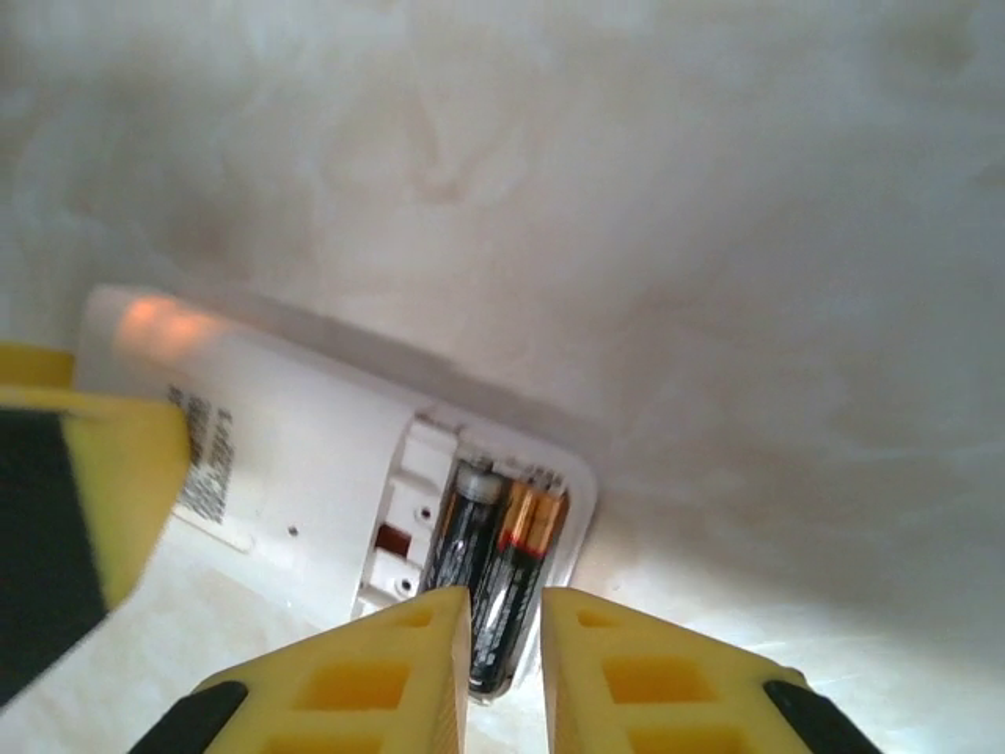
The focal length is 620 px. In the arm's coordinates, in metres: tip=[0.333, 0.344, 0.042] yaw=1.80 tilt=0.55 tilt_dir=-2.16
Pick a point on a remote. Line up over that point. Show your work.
Remote: pixel (299, 456)
Going straight down, the gripper lands at: (553, 567)
Error right in the picture ≈ -0.051 m
Error up in the picture ≈ 0.020 m
Picture right, in the arm's axes = (cos(yaw), sin(yaw)) = (cos(1.80), sin(1.80)) = (-0.227, 0.974)
Picture up, in the arm's axes = (-sin(yaw), cos(yaw)) = (-0.974, -0.227)
Move = error right × picture right + error up × picture up = -0.051 × (-0.227, 0.974) + 0.020 × (-0.974, -0.227) = (-0.008, -0.054) m
New position = tip + move = (0.333, 0.344) + (-0.008, -0.054) = (0.325, 0.290) m
Distance to move = √((-0.008)² + (-0.054)²) = 0.055 m
Lined up to begin with (within 0.02 m)? 0.055 ≥ 0.02, so no
